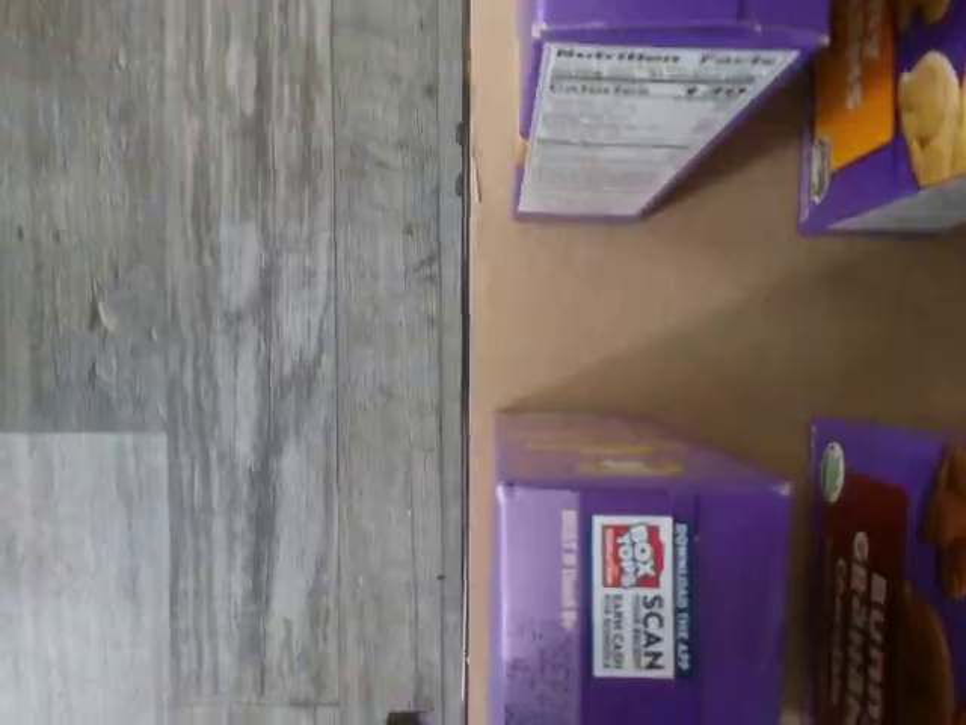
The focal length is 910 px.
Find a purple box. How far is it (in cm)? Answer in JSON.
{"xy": [642, 558], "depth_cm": 14.0}
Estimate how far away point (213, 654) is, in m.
0.41
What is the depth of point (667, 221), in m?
0.34
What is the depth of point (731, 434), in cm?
33.9
